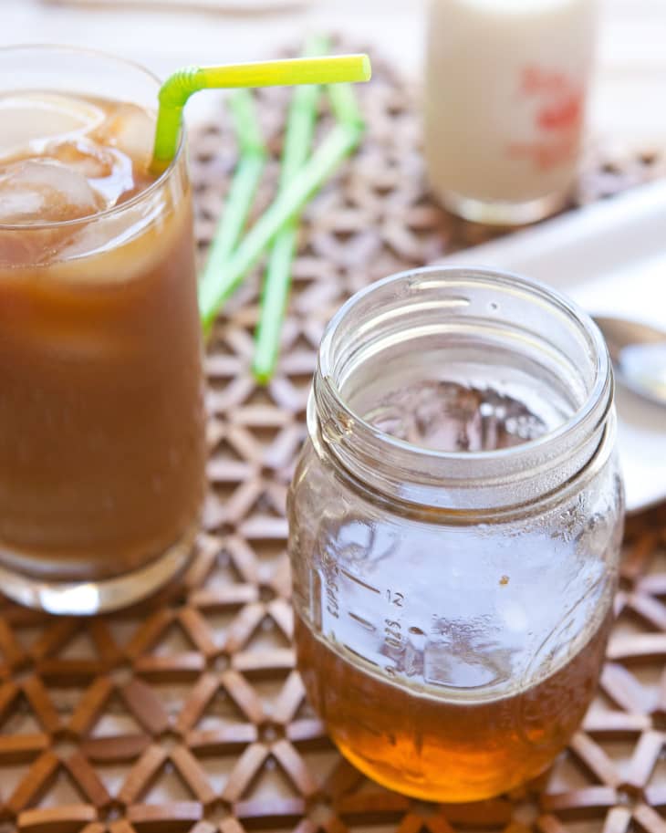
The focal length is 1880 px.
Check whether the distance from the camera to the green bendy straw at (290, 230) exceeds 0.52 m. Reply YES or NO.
YES
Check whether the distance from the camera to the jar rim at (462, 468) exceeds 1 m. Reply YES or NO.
NO
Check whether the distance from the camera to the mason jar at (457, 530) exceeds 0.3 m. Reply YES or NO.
YES
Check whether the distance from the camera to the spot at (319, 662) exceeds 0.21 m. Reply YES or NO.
YES
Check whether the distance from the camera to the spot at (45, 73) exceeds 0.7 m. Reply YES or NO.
NO
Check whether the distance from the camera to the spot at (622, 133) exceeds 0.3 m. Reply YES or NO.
YES
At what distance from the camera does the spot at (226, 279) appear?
approx. 0.628 m
